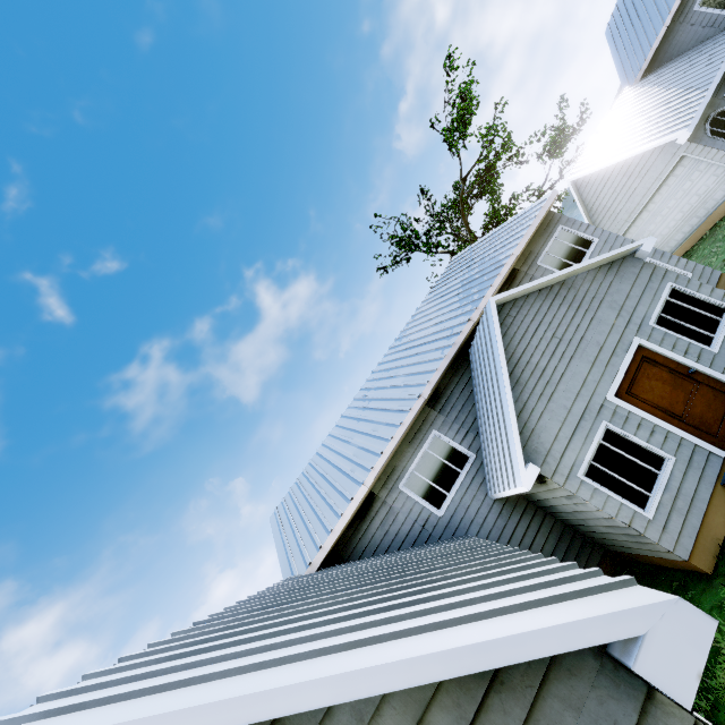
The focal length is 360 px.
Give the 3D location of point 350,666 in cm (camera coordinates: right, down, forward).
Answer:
(-7, 186, 222)

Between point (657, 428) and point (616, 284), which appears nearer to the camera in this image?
point (657, 428)

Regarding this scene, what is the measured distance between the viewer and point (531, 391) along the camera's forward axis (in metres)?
8.00

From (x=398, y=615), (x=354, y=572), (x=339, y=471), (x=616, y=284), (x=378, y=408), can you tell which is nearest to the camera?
(x=398, y=615)

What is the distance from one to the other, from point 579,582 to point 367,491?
24.4ft

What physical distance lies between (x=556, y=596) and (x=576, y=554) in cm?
848

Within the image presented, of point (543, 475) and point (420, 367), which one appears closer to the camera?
point (543, 475)

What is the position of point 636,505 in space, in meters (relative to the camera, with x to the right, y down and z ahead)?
(5.22, 2.73, 6.91)

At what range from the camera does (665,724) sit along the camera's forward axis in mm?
2107

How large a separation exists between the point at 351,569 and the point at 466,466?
4.35 metres

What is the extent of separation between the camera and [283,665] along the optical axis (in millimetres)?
2539

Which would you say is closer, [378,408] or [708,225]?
[378,408]

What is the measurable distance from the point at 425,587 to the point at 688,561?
591 centimetres

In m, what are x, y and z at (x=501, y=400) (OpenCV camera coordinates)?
(3.11, 0.85, 8.12)

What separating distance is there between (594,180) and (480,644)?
21692mm

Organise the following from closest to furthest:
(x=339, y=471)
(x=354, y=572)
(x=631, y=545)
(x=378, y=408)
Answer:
(x=354, y=572) → (x=631, y=545) → (x=339, y=471) → (x=378, y=408)

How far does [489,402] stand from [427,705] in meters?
7.42

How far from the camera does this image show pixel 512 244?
12.9 m

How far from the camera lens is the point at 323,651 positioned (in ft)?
8.37

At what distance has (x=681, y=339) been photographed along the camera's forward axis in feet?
26.4

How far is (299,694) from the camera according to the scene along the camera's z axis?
7.00ft

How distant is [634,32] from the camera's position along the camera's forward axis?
19672mm

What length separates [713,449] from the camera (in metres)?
7.10
